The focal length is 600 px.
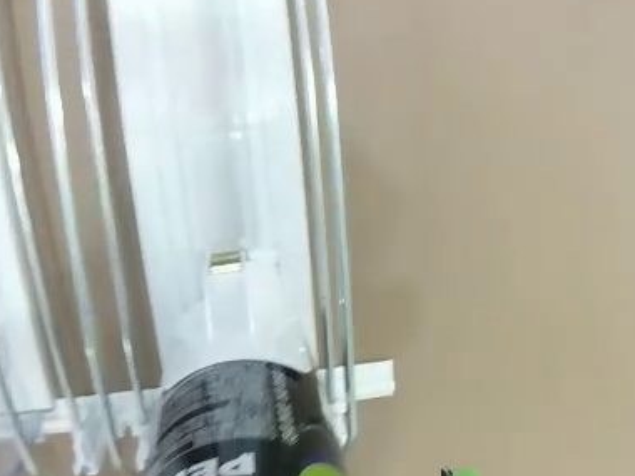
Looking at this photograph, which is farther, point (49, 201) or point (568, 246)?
point (568, 246)

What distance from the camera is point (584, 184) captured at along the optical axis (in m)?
0.257

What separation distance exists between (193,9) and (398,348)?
0.164 meters

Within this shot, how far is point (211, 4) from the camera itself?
0.213 m

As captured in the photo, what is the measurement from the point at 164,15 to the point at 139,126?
0.141ft

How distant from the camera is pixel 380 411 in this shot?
0.268 metres

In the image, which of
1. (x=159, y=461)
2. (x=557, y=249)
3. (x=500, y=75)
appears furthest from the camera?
(x=557, y=249)

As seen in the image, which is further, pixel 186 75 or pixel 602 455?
pixel 602 455

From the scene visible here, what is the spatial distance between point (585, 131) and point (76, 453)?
0.270 m

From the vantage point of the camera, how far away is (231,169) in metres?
0.227

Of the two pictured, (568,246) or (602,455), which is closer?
(568,246)

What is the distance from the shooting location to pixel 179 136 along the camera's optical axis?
0.728 feet

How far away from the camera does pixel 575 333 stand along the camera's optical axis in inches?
10.77

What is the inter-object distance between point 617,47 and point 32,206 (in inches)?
10.24

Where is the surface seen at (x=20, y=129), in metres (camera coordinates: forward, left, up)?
(0.215, 0.114, 0.046)

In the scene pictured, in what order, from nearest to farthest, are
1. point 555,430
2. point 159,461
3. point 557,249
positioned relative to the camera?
point 159,461 < point 557,249 < point 555,430

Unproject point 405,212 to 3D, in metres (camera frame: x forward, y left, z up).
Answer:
(0.248, -0.036, 0.011)

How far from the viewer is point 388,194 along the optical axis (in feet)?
0.803

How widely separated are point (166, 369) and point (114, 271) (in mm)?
46

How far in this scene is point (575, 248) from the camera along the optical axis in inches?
10.35

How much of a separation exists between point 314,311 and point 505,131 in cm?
11.1

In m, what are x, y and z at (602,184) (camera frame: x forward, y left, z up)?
(0.258, -0.131, 0.028)

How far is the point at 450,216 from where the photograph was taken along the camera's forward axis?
0.824 ft
